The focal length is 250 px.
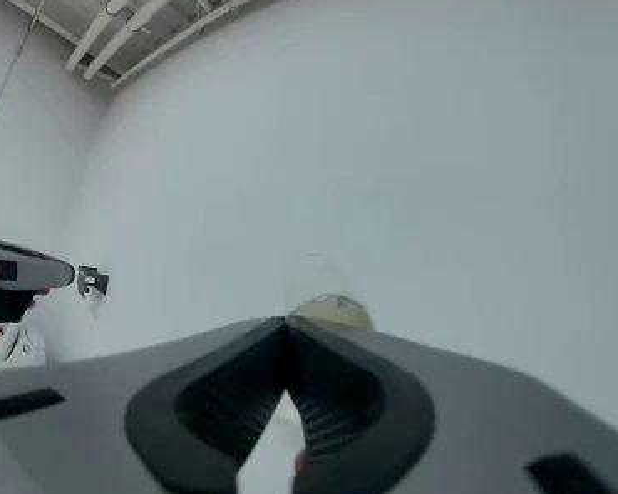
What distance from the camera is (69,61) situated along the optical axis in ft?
3.591

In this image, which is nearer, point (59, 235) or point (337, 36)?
point (337, 36)

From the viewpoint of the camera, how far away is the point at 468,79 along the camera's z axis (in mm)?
444

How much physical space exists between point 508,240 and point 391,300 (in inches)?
9.40

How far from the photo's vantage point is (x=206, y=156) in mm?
779

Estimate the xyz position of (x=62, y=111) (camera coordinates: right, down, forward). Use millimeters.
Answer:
(-1969, -979, 1279)

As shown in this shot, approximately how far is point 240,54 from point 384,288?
101.3 centimetres

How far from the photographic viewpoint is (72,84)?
4.203ft

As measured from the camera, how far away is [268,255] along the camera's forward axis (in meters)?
0.608

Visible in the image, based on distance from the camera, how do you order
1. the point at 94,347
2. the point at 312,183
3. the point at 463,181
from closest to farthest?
1. the point at 463,181
2. the point at 312,183
3. the point at 94,347

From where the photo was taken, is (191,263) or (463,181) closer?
(463,181)

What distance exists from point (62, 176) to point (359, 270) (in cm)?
226.8

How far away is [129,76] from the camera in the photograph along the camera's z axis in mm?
1477

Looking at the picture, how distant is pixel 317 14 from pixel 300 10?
0.340 feet

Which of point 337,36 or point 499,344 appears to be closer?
point 499,344

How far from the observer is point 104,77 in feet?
4.598

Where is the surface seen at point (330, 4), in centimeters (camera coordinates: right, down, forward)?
(9.9, -86.4, 65.2)

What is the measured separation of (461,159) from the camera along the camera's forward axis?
44.4 centimetres

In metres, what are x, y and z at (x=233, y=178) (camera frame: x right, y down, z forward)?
(-0.222, -0.198, 0.701)

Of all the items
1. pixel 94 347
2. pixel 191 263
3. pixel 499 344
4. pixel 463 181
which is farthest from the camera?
pixel 94 347

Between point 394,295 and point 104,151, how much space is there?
188.9 cm

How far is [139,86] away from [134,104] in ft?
0.629

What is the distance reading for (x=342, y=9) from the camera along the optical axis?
62.5 cm
